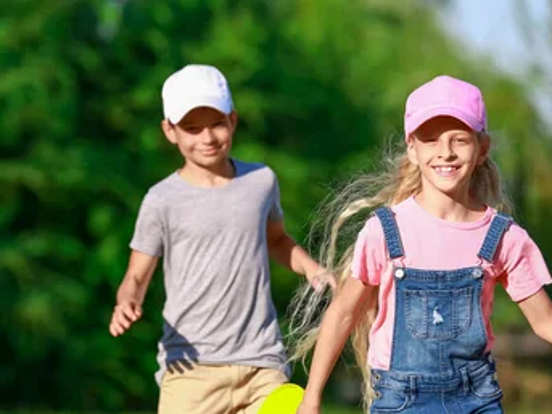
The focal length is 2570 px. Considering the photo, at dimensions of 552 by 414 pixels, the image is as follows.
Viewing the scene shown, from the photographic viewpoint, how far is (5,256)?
3235cm

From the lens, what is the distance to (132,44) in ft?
123

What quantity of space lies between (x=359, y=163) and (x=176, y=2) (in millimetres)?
4334

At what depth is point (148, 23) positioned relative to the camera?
37099mm

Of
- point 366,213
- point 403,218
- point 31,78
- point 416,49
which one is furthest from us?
point 416,49

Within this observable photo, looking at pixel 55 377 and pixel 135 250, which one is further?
pixel 55 377

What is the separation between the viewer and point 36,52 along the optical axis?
34.1 m

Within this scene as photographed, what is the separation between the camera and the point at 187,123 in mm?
10251

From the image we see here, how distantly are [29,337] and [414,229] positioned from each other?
1009 inches

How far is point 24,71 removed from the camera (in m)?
32.6

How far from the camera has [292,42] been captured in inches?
1612

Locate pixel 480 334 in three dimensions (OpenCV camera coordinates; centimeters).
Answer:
(61, 38, 766)

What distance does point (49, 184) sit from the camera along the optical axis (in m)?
33.7

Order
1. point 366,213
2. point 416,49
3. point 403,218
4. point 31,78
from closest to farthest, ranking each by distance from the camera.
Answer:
point 403,218 → point 366,213 → point 31,78 → point 416,49

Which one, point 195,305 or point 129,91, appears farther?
point 129,91

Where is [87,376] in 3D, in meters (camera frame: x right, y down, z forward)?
(-2.59, 2.33, 35.39)

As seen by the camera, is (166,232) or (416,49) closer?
(166,232)

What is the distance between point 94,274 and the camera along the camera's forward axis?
112 feet

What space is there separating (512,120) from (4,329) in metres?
20.3

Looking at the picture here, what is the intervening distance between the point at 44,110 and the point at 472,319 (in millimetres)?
25732

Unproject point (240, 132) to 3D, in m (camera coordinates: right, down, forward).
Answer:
(-0.53, -1.12, 38.85)

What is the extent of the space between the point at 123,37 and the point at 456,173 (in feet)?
96.3

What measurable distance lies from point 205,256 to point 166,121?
0.59 meters
